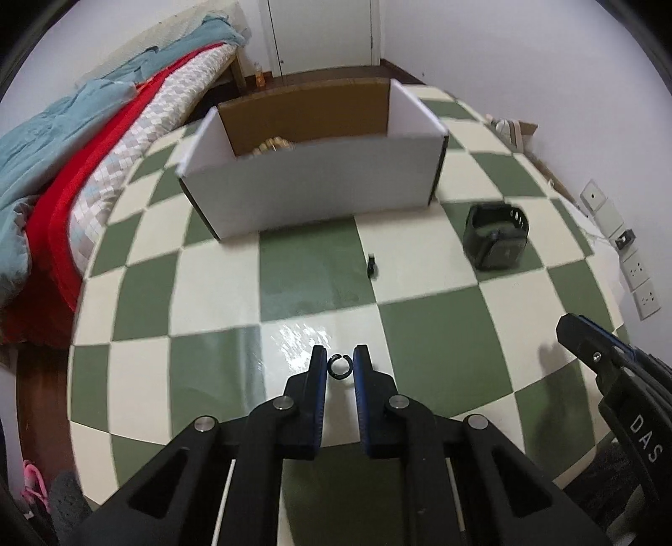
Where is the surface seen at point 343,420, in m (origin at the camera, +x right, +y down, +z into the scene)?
(0.003, 0.076, 0.131)

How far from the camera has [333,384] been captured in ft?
0.462

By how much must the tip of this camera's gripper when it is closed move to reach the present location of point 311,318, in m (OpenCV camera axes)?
(-0.016, -0.013, 0.030)

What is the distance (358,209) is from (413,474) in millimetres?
177

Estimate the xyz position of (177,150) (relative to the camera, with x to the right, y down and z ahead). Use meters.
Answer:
(-0.237, -0.196, 0.288)

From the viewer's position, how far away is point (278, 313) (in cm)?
16.3

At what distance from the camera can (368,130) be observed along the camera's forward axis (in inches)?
9.51

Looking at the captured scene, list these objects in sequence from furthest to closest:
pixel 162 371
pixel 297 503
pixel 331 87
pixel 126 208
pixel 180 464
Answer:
1. pixel 126 208
2. pixel 331 87
3. pixel 162 371
4. pixel 297 503
5. pixel 180 464

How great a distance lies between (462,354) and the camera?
5.64 inches

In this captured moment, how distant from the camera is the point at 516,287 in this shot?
162mm

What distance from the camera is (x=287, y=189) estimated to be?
0.163 metres

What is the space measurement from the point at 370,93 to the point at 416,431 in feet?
0.889

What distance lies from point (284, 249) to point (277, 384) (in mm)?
97

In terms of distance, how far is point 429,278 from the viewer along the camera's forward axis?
0.169 metres

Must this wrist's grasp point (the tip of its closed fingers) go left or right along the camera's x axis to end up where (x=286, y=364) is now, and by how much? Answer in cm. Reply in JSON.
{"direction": "left", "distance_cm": 3.1}

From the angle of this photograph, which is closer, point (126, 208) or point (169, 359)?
point (169, 359)

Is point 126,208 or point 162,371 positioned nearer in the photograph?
point 162,371

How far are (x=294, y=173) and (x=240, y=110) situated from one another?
12.9 centimetres

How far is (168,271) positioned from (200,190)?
8.4cm

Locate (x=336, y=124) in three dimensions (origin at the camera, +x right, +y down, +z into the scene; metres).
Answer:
(-0.002, -0.166, 0.232)

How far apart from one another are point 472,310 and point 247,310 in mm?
152

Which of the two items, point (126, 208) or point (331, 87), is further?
point (126, 208)

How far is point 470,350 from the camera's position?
144mm

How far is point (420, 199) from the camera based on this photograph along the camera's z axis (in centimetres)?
18.9

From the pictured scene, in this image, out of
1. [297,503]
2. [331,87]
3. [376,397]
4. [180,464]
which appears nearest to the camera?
[180,464]

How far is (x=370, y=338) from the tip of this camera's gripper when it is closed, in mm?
30

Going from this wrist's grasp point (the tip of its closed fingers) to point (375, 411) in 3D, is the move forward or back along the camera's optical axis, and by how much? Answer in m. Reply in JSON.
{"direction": "back", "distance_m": 0.057}
